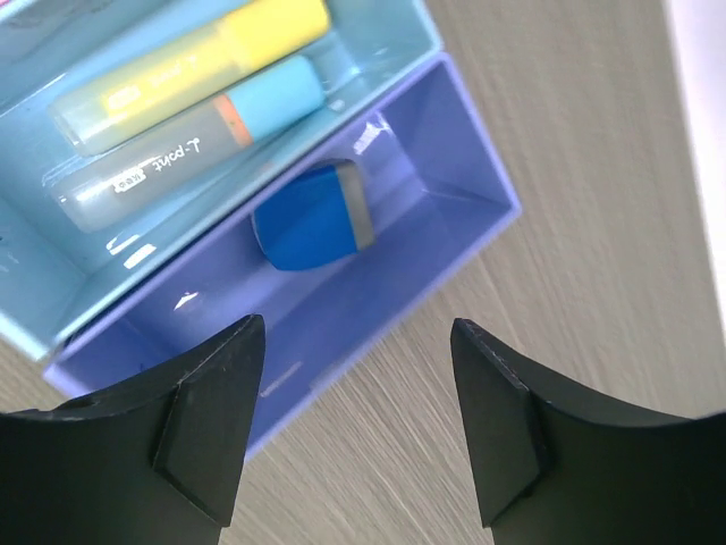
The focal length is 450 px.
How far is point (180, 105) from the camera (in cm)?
17.9
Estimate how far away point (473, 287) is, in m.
0.28
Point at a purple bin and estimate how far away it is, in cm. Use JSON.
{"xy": [439, 193], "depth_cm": 23.5}
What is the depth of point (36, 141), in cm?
17.4
